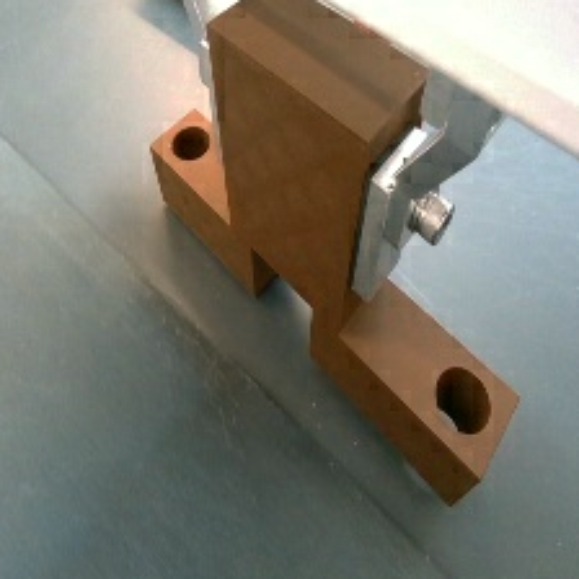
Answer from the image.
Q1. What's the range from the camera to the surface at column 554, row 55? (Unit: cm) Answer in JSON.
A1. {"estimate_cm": 6.2}

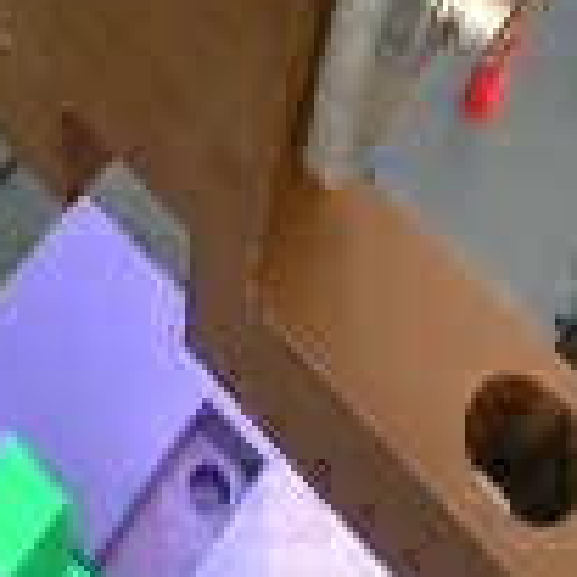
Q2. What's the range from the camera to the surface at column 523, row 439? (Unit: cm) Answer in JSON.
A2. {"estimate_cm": 18.0}

